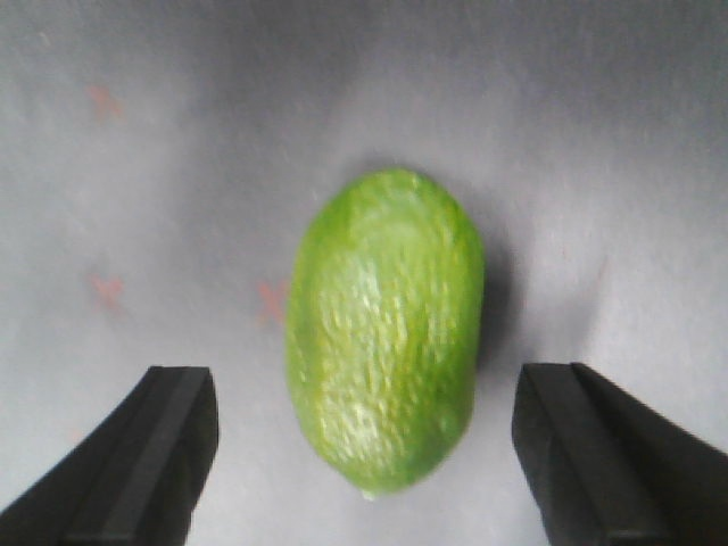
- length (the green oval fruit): 8.3 centimetres
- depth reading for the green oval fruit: 12.7 centimetres
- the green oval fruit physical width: 5.0 centimetres
